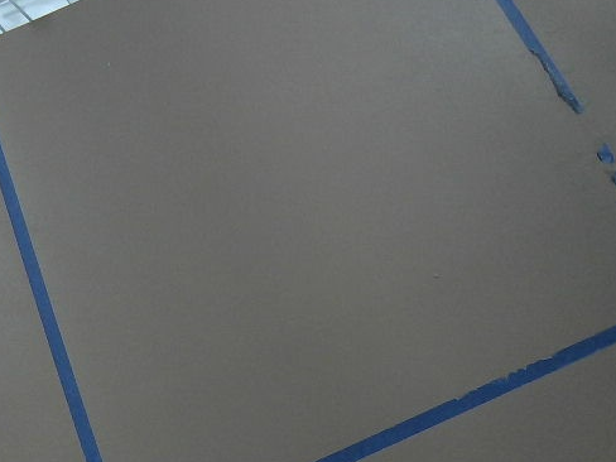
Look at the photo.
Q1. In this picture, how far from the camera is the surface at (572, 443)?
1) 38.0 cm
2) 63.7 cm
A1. 1

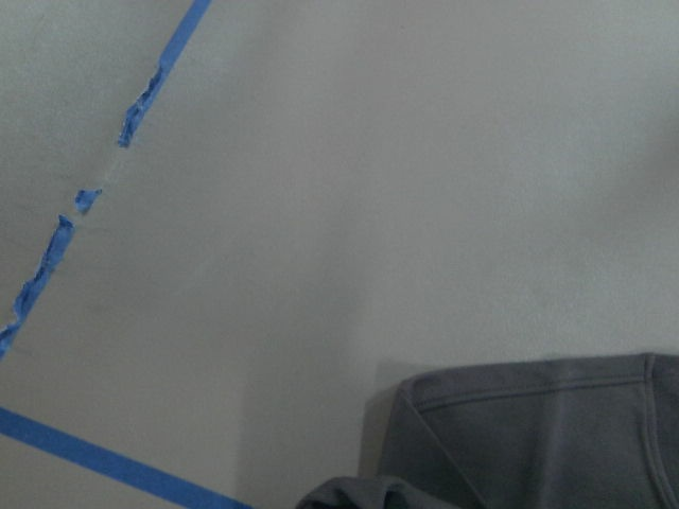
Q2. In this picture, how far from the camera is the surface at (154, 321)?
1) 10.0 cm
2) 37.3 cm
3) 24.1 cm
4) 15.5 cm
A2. 3

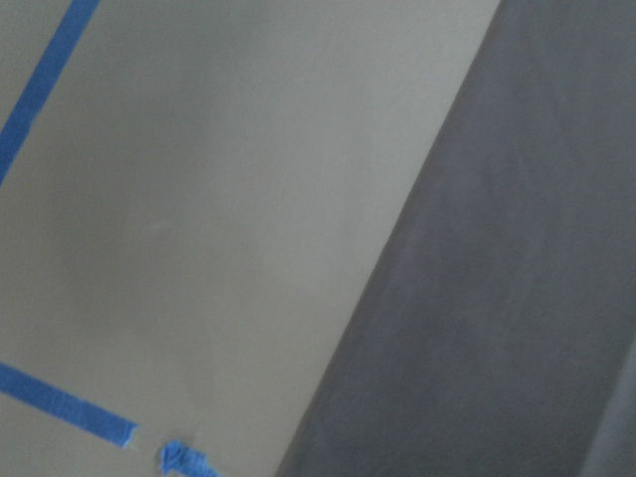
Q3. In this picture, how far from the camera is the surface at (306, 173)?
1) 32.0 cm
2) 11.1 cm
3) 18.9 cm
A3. 3

